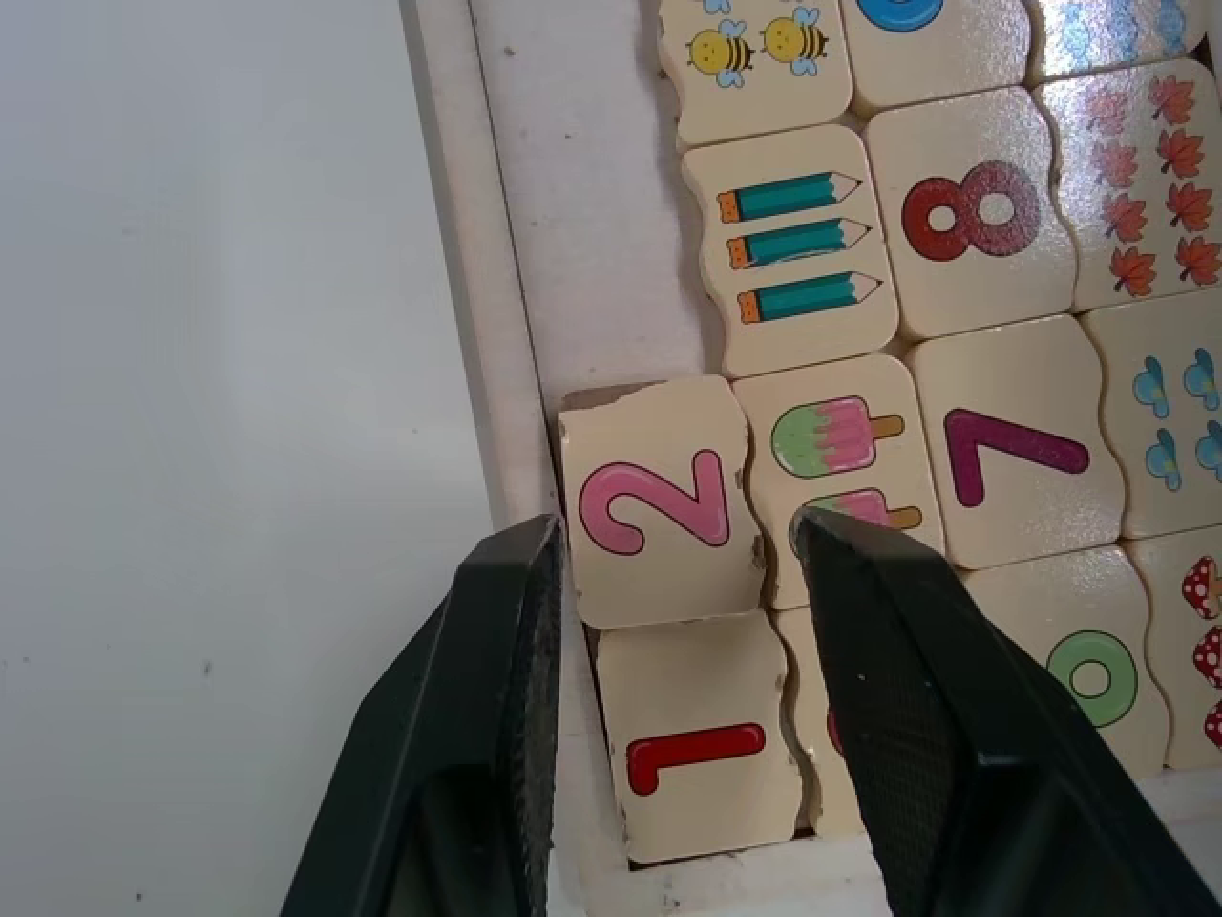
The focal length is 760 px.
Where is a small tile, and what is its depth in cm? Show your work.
Pixel: (663, 535)
Edges: (646, 387), (675, 620)
Apparent span = sqrt((675 - 646)^2 + (620 - 387)^2) = 235 px
Actual span ≈ 3.5 cm
Distance from the camera = focal length * actual span / apparent span = 760 * 3.5 / 235 = 11.3 cm
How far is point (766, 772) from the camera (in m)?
0.12
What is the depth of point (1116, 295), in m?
0.12
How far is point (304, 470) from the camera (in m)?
0.12
